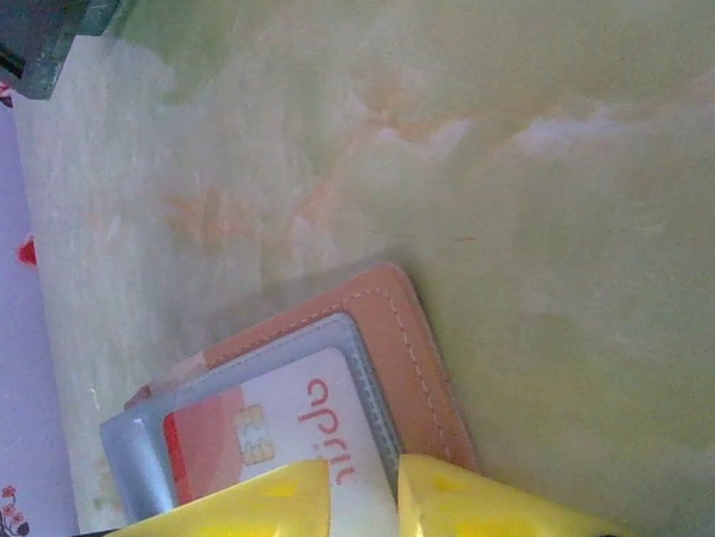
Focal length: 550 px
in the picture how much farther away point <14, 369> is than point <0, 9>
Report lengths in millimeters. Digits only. 400
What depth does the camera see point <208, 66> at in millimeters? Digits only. 152
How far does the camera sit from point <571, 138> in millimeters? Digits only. 69
